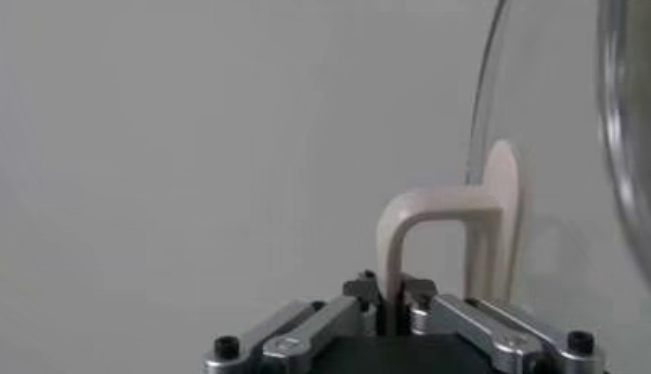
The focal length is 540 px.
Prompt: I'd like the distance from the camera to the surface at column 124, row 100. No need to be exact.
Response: 57 centimetres, roughly.

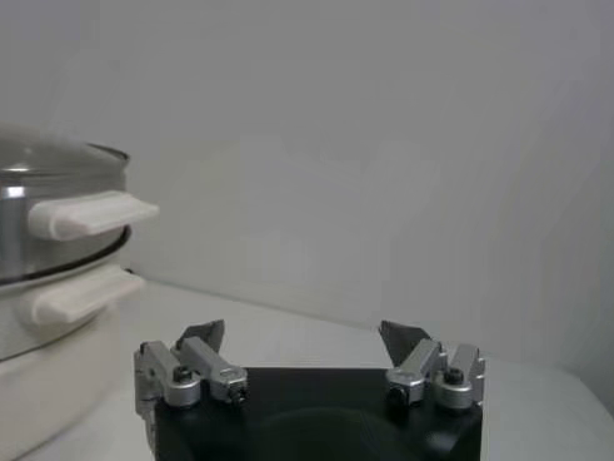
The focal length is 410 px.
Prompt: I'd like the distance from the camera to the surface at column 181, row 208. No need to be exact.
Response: 61 centimetres, roughly.

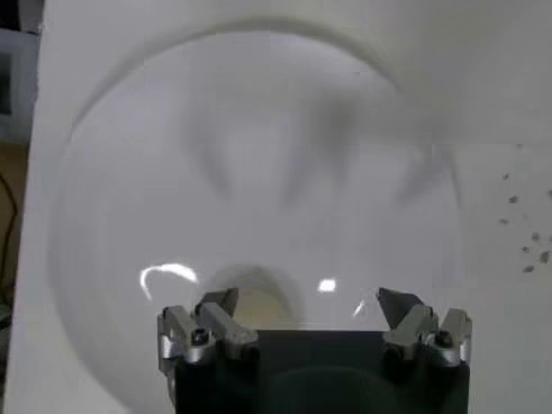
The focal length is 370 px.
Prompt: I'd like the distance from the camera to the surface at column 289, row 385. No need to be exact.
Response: 13 centimetres, roughly.

